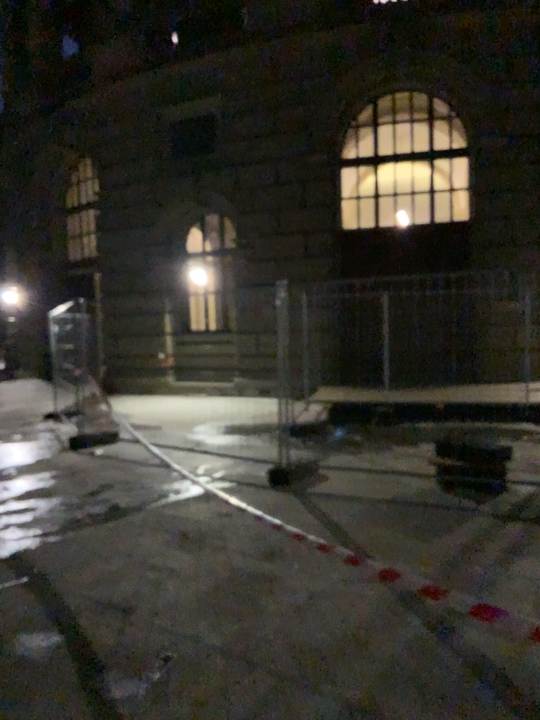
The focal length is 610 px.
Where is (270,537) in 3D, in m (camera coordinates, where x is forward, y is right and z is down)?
(4.28, 0.01, 1.31)

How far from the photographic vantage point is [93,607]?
10.4 feet

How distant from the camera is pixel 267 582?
3.48 meters

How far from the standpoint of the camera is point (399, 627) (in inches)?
116

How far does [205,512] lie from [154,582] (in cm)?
141

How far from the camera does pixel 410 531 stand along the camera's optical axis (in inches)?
171

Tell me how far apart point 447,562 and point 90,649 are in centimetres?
222

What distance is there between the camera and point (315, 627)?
2.94 meters

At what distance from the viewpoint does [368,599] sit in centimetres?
326

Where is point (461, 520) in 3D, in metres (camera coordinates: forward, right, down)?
(4.52, 1.44, 1.25)

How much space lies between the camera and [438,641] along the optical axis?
281 cm

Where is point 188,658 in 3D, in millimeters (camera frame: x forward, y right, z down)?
(2674, -355, 1352)

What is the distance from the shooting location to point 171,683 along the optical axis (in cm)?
248

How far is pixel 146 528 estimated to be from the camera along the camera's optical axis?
4453mm
